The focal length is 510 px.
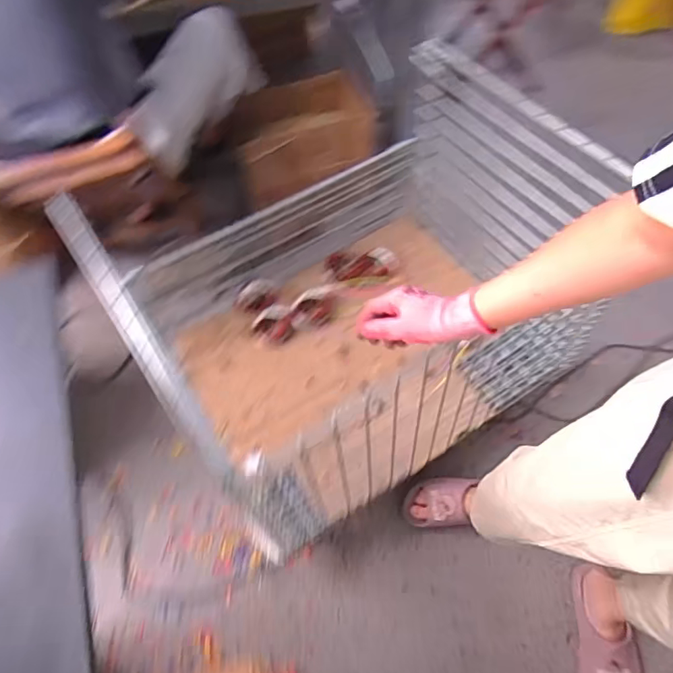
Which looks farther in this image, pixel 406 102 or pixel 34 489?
pixel 406 102

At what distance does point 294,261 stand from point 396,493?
0.615 metres

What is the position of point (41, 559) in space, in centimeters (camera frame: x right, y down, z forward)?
(-23.0, 17.4, 40.1)

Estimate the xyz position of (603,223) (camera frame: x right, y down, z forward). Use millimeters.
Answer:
(220, -93, 423)

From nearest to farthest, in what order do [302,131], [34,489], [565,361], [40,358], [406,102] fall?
[34,489] < [40,358] < [565,361] < [302,131] < [406,102]

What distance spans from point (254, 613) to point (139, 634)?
0.779ft

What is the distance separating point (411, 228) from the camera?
1371 millimetres

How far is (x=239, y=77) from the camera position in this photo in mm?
1338

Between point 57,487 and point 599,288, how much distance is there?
491mm

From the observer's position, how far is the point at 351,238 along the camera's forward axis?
4.414 feet

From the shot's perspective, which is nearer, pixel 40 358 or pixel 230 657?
pixel 40 358

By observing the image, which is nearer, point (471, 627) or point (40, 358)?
point (40, 358)

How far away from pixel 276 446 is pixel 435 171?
70.5 centimetres

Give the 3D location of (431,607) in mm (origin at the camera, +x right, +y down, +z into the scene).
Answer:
(197, 559, 1060)

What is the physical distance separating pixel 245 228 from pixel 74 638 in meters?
0.892

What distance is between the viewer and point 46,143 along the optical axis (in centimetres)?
104.4

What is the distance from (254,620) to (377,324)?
77.1 centimetres

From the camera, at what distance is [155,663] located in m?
1.024

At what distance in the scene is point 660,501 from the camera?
1.666ft

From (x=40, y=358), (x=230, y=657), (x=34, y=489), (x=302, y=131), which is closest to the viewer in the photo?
(x=34, y=489)

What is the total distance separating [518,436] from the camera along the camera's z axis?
1204 mm

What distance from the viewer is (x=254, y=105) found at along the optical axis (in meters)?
1.403

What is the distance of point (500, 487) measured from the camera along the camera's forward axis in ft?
2.450
